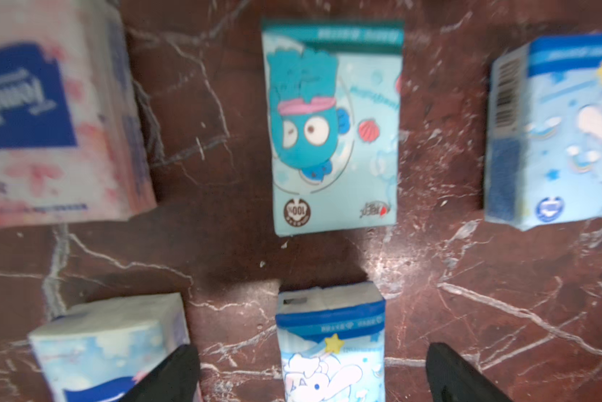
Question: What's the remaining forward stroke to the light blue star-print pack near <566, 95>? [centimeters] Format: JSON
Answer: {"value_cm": 4.6}

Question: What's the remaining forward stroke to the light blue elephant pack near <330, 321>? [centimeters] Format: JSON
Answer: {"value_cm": 1.6}

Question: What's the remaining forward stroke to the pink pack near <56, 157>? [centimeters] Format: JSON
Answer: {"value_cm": 2.0}

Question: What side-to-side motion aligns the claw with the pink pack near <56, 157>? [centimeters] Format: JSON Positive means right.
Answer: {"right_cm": -8.7}

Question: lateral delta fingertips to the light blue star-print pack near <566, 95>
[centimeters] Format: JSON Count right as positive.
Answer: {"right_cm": 10.3}

